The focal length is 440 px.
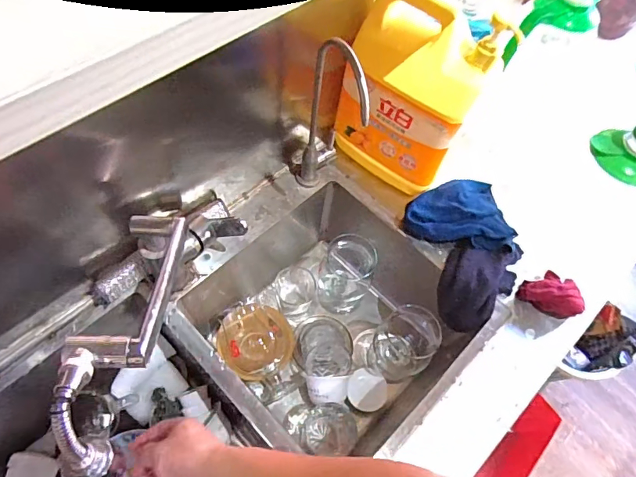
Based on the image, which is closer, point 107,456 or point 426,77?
point 107,456

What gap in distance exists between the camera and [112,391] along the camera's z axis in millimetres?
704

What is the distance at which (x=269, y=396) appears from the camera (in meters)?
0.728

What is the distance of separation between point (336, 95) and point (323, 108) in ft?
0.103

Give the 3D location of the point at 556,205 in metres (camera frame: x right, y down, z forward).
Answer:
(0.886, -0.124, 1.691)

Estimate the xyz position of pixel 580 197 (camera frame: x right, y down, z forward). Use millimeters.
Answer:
(947, -148, 1644)

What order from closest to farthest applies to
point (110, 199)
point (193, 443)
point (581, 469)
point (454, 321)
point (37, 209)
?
point (193, 443)
point (110, 199)
point (454, 321)
point (37, 209)
point (581, 469)

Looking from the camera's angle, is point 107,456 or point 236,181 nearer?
point 107,456

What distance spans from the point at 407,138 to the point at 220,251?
32.9cm

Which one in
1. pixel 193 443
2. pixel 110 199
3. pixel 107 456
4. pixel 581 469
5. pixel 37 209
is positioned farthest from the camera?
pixel 581 469

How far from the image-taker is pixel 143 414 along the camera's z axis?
27.30 inches

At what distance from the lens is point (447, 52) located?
0.578 meters

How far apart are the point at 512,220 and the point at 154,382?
153.1cm

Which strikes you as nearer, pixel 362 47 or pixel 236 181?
pixel 362 47

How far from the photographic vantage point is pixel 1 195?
2.404 feet

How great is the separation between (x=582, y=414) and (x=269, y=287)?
1.246 meters

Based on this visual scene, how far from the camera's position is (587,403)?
150.7 centimetres

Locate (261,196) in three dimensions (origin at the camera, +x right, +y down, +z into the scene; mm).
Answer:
(-94, -69, 732)

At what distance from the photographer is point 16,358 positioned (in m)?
0.568

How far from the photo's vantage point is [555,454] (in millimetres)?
1423

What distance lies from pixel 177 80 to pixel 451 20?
0.488 m

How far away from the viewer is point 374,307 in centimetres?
86.7

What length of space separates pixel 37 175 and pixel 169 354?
1.294 ft
